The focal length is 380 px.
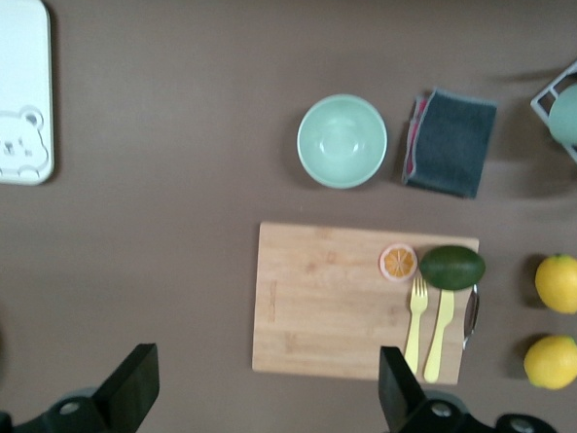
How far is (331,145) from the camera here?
1.774 ft

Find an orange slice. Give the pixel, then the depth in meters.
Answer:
(399,262), 0.556 meters

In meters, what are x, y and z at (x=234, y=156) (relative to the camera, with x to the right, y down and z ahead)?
(-0.079, -0.090, 0.563)

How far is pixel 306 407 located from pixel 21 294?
495 mm

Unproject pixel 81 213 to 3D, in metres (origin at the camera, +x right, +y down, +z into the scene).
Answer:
(-0.319, -0.004, 0.584)

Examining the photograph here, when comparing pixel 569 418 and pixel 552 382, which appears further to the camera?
pixel 569 418

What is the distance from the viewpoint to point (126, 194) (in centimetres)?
57.7

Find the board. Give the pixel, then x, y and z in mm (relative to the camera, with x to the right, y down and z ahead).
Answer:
(325,305), at (57, 136, 576)

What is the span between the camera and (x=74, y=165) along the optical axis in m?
0.574

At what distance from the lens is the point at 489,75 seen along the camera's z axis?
53.2 centimetres

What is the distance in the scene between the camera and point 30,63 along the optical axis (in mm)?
551

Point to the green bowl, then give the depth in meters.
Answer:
[341, 141], 0.539 meters

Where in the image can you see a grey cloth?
(451, 143)

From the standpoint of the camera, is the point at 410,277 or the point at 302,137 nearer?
the point at 302,137

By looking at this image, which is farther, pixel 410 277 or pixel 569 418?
pixel 569 418

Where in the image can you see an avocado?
(451, 266)

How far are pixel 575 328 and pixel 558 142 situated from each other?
0.967 feet

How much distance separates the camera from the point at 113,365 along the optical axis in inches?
24.35

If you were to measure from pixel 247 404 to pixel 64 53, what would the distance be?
61.0cm

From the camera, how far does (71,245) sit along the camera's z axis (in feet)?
1.943

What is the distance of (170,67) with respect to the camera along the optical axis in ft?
1.799

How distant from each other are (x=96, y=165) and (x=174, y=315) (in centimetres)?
26.0
